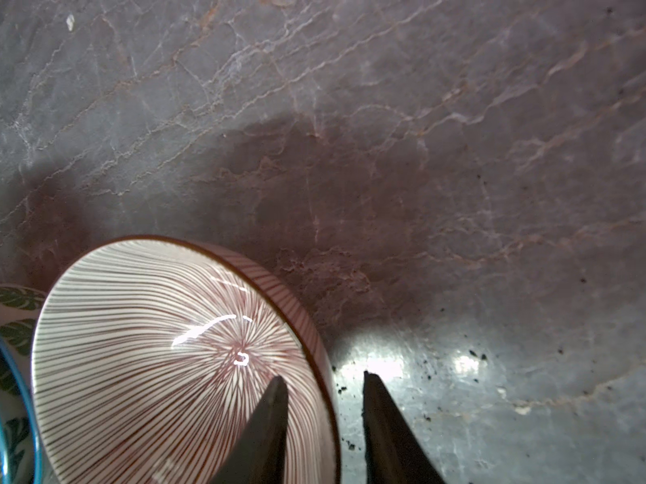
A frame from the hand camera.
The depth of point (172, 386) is 13.1 centimeters.
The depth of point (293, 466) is 10.8 centimeters.
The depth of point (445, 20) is 10.6 centimeters.
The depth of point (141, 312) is 12.2 centimeters.
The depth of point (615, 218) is 10.0 centimeters.
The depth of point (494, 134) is 10.6 centimeters.
